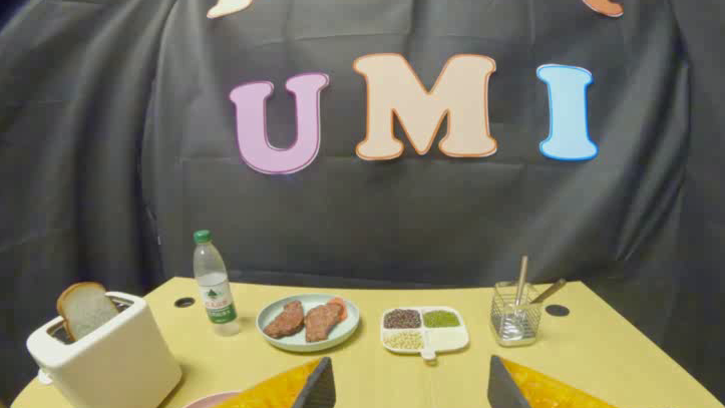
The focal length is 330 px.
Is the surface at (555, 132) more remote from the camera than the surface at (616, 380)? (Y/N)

Y.

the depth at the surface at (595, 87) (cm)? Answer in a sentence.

Seen from the camera, the surface at (595, 87) lies at a depth of 72.6 centimeters.

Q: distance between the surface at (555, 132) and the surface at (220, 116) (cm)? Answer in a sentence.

Going straight from the surface at (555, 132) to the surface at (220, 116) covers 97.4 centimeters.

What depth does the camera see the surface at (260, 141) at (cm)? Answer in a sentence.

Along the camera's viewing axis, the surface at (260, 141) is 91.8 centimeters out.

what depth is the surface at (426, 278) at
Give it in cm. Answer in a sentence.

The z-distance from the camera to the surface at (426, 278) is 88.7 centimeters.

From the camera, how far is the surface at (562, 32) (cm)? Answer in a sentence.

Relative to the camera, the surface at (562, 32) sits at a depth of 72.6 centimeters.

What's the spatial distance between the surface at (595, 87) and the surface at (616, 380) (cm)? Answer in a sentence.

The direct distance between the surface at (595, 87) and the surface at (616, 380) works out to 87.3 centimeters.

